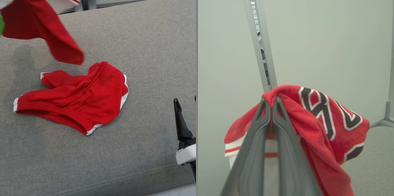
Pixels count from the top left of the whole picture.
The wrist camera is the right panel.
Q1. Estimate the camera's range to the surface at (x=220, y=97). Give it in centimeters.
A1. It's roughly 56.5 cm from the lens.

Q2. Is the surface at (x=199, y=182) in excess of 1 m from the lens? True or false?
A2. False.

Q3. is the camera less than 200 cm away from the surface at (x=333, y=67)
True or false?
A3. True.

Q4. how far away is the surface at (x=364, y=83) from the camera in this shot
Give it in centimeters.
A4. 110.1 cm from the camera.

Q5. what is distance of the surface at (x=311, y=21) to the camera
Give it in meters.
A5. Maybe 0.733 m.

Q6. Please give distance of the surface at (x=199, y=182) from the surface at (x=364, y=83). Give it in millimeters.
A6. approx 1237 mm

